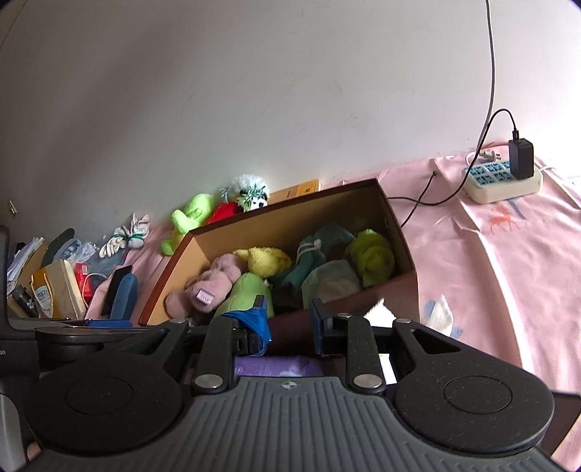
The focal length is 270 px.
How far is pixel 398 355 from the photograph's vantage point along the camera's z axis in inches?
3.03

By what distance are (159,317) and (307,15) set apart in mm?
627

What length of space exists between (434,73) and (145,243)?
0.919 meters

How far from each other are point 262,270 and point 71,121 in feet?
2.772

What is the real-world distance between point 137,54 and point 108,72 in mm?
117

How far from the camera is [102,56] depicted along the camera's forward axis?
49.7cm

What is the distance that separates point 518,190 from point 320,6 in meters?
0.535

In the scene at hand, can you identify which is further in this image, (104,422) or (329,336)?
(329,336)

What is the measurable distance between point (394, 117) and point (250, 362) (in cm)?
56.7

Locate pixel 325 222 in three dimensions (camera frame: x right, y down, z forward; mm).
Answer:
(55, -22, 419)

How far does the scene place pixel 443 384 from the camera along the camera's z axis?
0.050m

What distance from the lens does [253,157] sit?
0.650 metres

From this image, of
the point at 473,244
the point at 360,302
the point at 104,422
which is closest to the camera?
the point at 104,422

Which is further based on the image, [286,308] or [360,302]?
[286,308]

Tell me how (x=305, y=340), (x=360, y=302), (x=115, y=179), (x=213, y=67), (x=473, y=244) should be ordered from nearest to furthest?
(x=360, y=302), (x=305, y=340), (x=473, y=244), (x=213, y=67), (x=115, y=179)

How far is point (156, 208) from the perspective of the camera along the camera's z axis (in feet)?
2.569

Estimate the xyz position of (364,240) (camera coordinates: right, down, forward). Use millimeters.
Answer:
(104, 5, 373)

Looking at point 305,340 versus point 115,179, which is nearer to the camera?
point 305,340

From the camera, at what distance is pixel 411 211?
1.445 ft

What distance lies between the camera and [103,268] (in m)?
0.709

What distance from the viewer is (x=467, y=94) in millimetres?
471

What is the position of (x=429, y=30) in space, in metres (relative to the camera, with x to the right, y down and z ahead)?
(0.304, -0.450, 0.404)

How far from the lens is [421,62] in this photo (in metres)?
0.455
